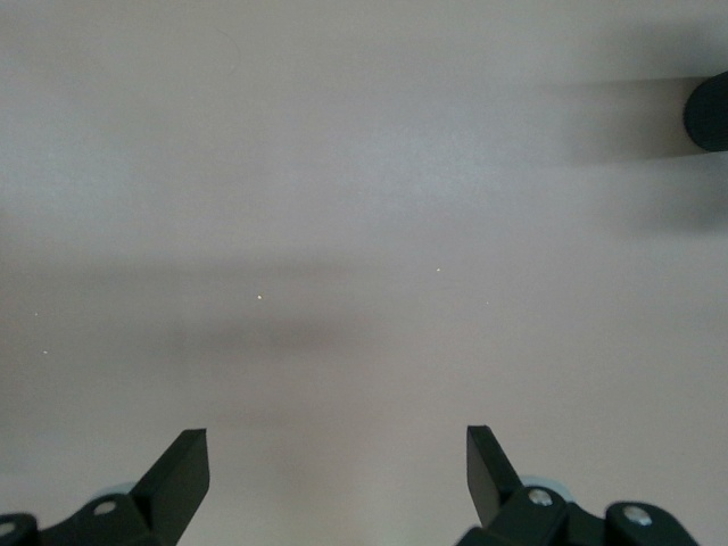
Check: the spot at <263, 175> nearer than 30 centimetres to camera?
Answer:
no
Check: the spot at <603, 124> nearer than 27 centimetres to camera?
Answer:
no
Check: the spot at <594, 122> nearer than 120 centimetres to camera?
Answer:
yes
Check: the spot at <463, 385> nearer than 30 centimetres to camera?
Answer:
no
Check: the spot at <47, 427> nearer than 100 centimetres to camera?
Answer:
yes
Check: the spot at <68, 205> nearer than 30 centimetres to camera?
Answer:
no
